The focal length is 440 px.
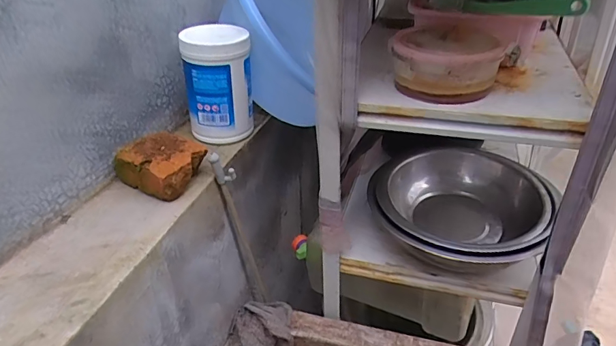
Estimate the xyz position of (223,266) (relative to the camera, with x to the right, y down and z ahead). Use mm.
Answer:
(-130, 145, 678)

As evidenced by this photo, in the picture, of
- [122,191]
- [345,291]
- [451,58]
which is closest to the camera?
[451,58]

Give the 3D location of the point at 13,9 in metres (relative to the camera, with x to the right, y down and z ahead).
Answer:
(-0.297, -0.166, 0.442)

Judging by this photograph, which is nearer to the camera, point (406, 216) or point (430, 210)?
point (406, 216)

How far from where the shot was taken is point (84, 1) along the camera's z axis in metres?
0.52

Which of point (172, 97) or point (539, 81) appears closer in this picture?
point (539, 81)

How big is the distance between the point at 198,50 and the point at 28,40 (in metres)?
0.21

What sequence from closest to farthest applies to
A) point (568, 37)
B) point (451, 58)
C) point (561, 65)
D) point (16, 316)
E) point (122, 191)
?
1. point (16, 316)
2. point (451, 58)
3. point (122, 191)
4. point (561, 65)
5. point (568, 37)

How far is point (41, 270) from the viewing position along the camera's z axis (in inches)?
18.01

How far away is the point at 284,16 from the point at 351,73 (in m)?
0.40

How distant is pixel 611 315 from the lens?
4.892ft

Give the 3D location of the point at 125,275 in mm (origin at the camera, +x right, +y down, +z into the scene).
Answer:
(-192, 108, 459)

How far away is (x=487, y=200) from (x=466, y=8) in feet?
1.07

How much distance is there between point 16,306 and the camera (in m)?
0.42

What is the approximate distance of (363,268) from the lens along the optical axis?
28.08 inches

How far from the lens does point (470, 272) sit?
2.179ft

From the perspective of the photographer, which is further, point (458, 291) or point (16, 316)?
point (458, 291)

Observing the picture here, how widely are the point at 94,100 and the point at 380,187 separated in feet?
1.43

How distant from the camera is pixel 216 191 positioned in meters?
0.61

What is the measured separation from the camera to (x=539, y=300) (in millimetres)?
626

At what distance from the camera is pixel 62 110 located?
0.51 meters

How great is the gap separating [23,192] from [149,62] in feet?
0.86

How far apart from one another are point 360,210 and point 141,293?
1.398 feet
